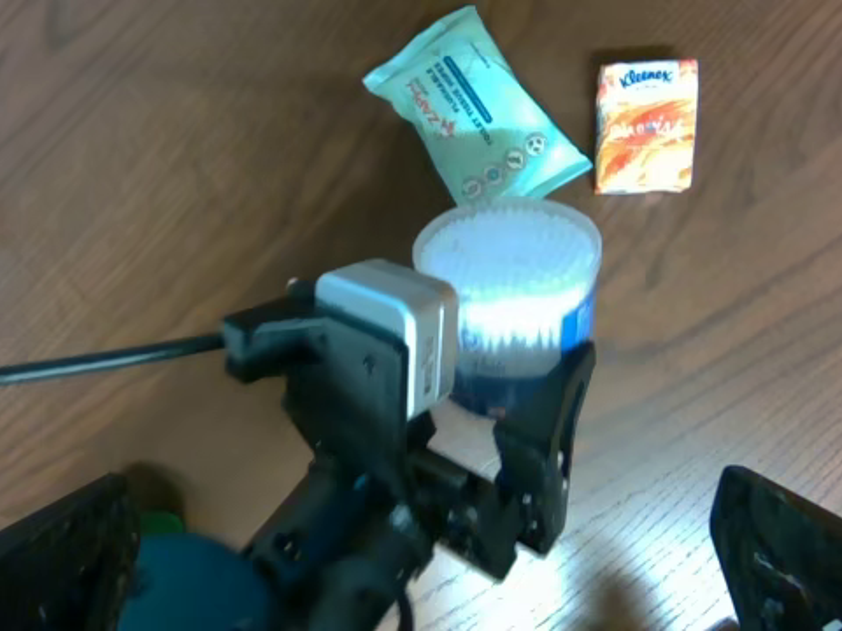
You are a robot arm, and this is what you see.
**Question:** Would a 100mm gap between the fingers be too small for the packet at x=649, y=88?
**Answer:** no

**Question:** Which direction, right or left, would a robot push the packet to get it to the teal wipes pack?
**Answer:** left

